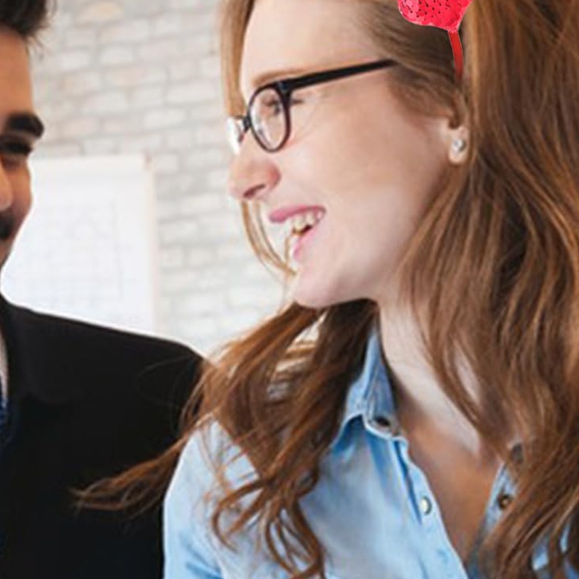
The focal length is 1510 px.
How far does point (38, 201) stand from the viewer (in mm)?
5215

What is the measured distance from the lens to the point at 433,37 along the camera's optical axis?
1.31 metres

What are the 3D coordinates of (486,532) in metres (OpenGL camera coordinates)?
(0.16, -0.20, -1.28)

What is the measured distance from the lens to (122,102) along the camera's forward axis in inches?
260

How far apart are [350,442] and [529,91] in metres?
0.35

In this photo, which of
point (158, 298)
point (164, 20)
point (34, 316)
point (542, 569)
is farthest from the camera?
point (164, 20)

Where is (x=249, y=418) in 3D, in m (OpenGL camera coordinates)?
(-0.04, -0.12, -1.44)

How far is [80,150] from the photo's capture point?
260 inches

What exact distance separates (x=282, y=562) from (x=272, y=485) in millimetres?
70

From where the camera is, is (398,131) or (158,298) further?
(158,298)

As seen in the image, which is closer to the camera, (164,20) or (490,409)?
(490,409)

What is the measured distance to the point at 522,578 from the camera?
4.08ft

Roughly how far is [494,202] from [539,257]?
61 mm

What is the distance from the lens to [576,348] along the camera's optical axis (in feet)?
4.23

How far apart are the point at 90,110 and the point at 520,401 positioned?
5.47 meters

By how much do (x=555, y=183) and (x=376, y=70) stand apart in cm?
18

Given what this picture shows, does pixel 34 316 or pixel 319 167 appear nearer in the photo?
pixel 319 167

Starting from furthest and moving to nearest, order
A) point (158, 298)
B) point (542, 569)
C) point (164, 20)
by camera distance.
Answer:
point (164, 20) → point (158, 298) → point (542, 569)

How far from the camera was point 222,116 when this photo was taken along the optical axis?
6.32 metres

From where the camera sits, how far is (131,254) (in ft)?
16.7

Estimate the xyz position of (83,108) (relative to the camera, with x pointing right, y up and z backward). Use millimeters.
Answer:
(-903, 796, -6604)

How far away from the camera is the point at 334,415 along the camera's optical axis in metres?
1.40

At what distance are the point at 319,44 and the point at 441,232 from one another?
195 mm
